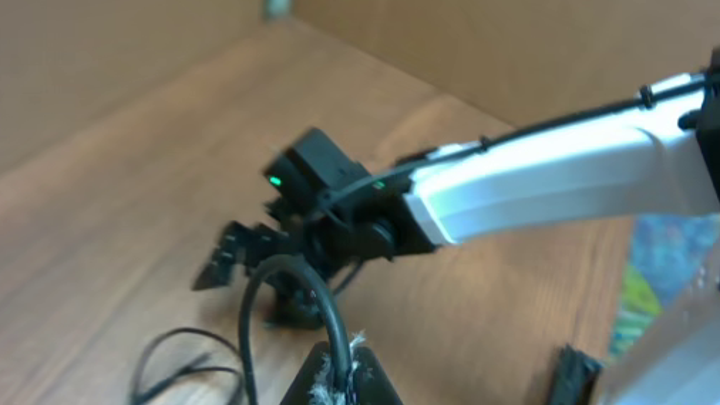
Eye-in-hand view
* **depth at point [582, 232]:** 75.9 centimeters
* **lens-to-point [557, 259] distance:** 71.0 centimeters
* **point [133, 49] distance to camera:** 69.9 centimeters
* **measured depth of point [113, 311]:** 52.0 centimeters
* **point [366, 211] range from camera:** 36.8 centimeters
* **point [152, 104] observed depth:** 74.8 centimeters
* **direct distance point [133, 49]–point [557, 259]:** 72.5 centimeters
* **3D dist point [113, 311] to point [40, 199]:** 20.1 centimeters
